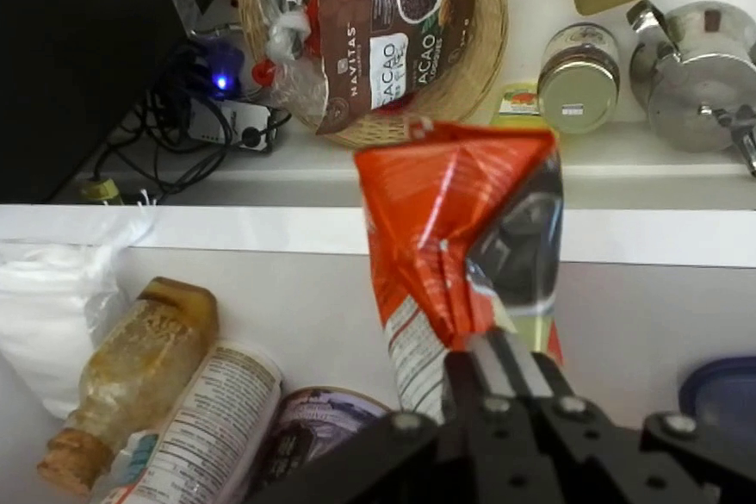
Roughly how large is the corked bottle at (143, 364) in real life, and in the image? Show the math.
Real size ≈ 11.8 cm
Endpoints: (63, 488), (194, 286)
Size in pixels = √((194 - 63)² + (488 - 286)²) = 241 px
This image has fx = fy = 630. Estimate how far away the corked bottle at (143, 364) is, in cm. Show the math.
Distance from the camera = focal length × real size / size in pixels = 630 × 11.8 / 241 = 30.8 cm
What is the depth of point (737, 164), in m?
0.62
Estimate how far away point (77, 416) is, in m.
0.29
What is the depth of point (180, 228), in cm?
34.5
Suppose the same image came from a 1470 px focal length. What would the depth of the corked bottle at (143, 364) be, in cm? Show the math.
Distance from the camera = focal length × real size / size in pixels = 1470 × 11.8 / 241 = 72.0 cm
